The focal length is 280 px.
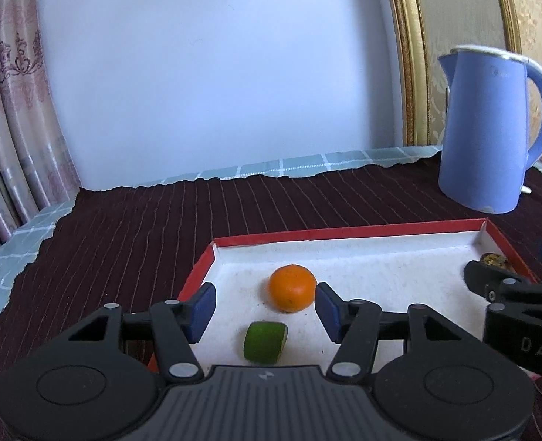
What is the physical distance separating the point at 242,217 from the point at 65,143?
997 millimetres

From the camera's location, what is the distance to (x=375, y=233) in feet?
0.897

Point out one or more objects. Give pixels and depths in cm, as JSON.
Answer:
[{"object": "green fruit", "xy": [265, 342], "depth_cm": 18.6}, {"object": "shallow red-rimmed tray", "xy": [342, 235], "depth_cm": 27.9}, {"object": "maroon striped cloth", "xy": [139, 235], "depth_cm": 40.2}]

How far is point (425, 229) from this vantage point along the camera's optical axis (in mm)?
264

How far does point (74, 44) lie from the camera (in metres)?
0.674

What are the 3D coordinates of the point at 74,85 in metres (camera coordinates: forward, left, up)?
(0.763, 0.744, 0.516)

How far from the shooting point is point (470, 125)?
294 mm

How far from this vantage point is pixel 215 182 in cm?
52.7

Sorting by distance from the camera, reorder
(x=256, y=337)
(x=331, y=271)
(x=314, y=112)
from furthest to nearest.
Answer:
(x=314, y=112)
(x=331, y=271)
(x=256, y=337)

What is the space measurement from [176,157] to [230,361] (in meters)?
0.808

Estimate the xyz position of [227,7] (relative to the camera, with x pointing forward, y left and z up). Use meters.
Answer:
(0.614, 0.120, 0.607)

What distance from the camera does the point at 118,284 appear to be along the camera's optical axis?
303mm

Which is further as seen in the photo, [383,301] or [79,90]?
[79,90]

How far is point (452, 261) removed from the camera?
250 millimetres

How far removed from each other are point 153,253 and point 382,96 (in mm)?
713

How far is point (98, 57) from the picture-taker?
0.707m

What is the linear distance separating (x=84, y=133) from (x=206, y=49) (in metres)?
0.588

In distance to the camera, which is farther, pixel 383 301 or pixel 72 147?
pixel 72 147
